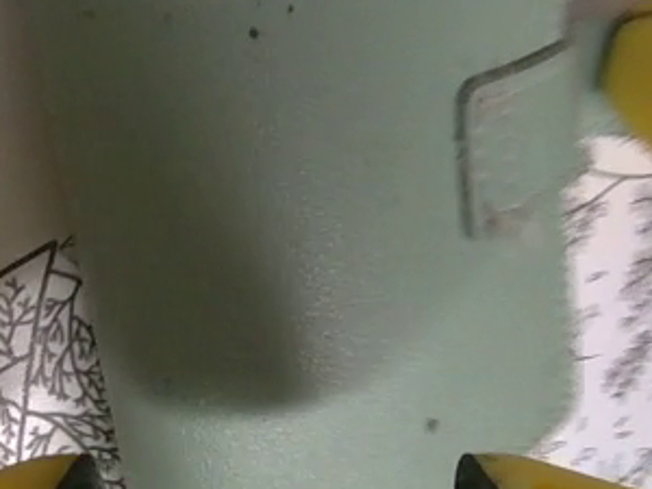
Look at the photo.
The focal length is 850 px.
**Distance from point (279, 207) to the pale grey-green wallet at (301, 140)? Use inches.**
0.3 inches

**please estimate depth for the pale grey-green wallet at (301, 140)
Use inches.**
3.6 inches

**Distance between point (237, 479) and point (344, 461) please
Use inches.**
0.6 inches

**What's the depth of point (237, 479) in this frame? Use inches.**
4.1 inches

